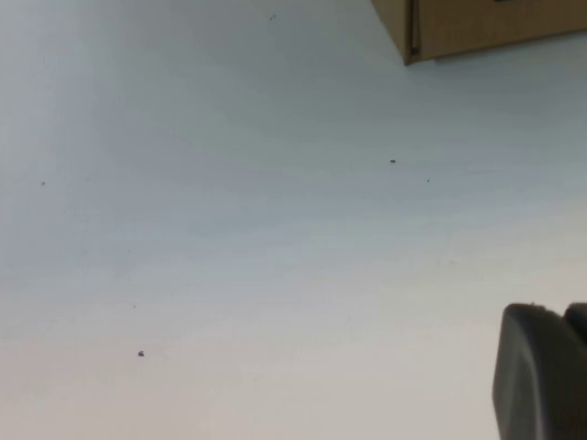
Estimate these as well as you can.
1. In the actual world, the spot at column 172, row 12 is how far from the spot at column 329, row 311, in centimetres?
33.9 cm
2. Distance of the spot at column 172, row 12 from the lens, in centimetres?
53.3 cm
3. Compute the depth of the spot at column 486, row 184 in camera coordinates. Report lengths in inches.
13.2 in
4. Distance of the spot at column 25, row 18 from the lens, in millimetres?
557 mm
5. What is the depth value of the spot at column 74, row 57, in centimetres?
49.3 cm
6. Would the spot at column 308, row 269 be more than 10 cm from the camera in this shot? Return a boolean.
true
